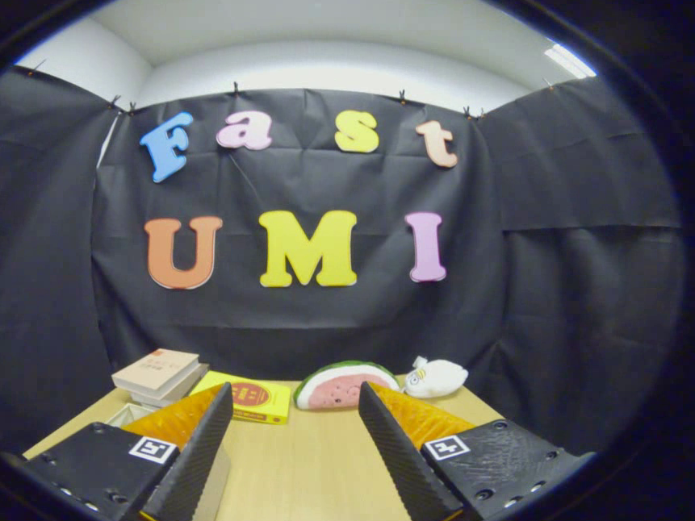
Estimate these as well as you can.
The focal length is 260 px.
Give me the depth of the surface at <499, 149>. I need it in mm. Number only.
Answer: 1011
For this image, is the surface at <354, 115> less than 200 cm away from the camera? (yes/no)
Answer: yes
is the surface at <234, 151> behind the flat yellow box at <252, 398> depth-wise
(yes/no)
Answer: yes
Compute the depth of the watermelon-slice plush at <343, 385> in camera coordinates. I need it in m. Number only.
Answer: 0.632
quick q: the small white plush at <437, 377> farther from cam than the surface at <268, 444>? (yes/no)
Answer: yes
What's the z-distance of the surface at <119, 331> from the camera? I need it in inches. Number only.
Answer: 30.0
